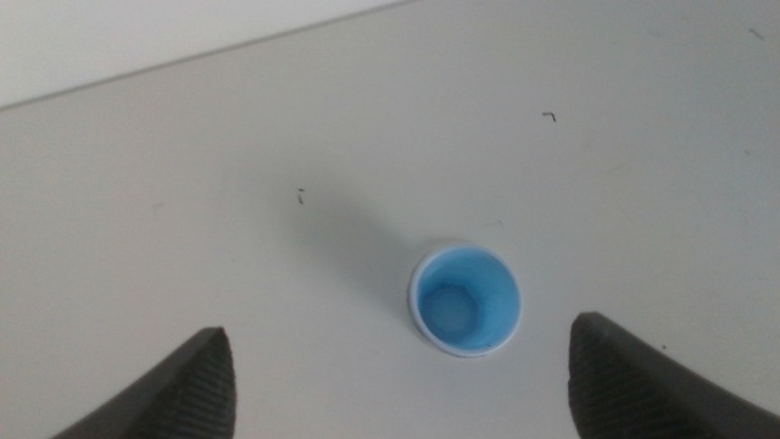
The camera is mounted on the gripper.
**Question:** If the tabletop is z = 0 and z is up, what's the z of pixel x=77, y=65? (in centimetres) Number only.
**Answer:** 3.9

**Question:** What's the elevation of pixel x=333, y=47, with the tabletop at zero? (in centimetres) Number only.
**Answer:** 0.0

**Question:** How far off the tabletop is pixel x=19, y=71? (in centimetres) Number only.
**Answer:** 5.1

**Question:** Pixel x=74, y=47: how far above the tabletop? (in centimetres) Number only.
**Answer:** 6.2

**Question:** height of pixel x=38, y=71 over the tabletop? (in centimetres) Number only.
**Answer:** 4.6

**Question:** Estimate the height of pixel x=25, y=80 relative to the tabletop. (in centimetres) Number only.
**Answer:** 3.9

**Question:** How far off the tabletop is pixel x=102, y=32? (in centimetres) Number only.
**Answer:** 7.1

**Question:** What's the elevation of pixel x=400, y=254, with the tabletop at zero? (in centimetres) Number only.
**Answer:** 0.0

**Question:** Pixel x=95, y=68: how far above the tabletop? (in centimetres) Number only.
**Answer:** 2.8

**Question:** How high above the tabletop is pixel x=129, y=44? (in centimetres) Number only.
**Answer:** 4.8

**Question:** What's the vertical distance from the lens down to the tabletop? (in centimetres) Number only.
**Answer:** 43.6

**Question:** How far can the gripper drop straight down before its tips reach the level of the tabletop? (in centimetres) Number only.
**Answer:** 31.4

